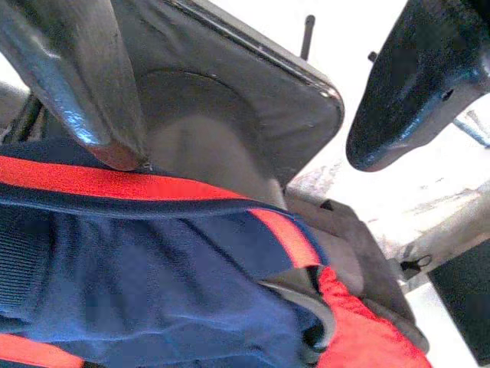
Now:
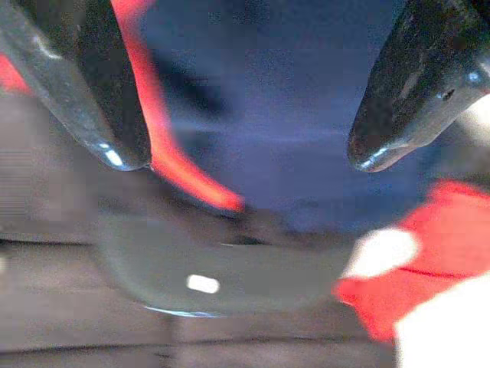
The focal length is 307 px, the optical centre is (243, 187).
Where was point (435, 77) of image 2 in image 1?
on the gripper
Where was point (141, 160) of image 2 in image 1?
on the gripper
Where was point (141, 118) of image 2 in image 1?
on the gripper
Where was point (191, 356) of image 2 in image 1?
out of view
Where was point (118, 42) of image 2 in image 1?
on the gripper
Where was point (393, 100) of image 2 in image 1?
on the gripper
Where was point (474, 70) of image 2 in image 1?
on the gripper
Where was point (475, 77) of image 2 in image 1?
on the gripper
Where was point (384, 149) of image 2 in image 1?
on the gripper
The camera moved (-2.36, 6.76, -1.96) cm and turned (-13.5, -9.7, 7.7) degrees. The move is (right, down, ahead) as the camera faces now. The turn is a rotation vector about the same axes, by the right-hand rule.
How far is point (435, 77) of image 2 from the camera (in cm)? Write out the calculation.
In image 1: it moves with the camera, so can't triangulate
Depth by eye ≈ 6.3 cm
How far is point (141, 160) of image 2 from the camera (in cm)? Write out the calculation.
In image 1: it moves with the camera, so can't triangulate
Depth by eye ≈ 9.6 cm
